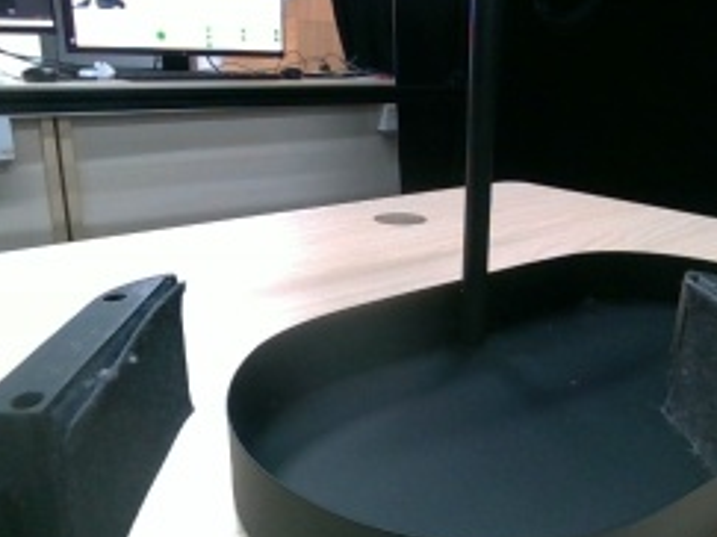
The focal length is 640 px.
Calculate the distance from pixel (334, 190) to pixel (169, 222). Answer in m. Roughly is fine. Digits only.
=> 0.4
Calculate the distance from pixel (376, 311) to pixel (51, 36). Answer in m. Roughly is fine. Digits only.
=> 1.6
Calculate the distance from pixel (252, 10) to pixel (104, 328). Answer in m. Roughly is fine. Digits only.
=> 1.9
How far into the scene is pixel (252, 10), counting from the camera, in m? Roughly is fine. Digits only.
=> 1.8
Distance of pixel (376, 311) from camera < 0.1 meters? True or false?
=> false
